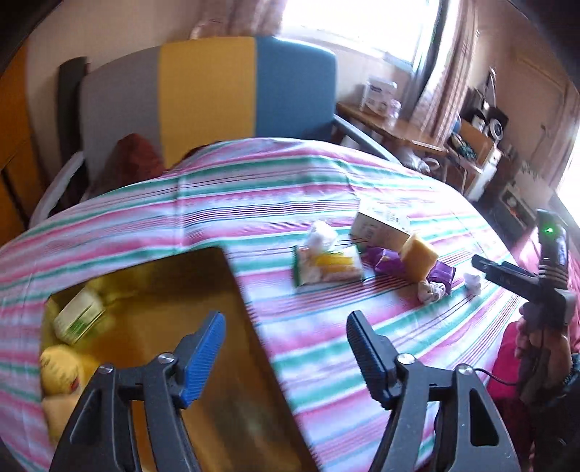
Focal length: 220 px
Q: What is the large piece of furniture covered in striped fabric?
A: A bed
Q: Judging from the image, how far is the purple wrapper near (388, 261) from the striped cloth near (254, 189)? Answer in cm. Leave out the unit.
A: 26.8
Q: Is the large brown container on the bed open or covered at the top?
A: It is open at the top.
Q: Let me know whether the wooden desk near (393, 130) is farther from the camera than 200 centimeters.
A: No.
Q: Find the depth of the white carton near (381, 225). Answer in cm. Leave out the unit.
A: 33.5
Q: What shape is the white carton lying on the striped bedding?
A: Rectangular box
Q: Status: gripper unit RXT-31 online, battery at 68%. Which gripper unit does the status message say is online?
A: RXT-31
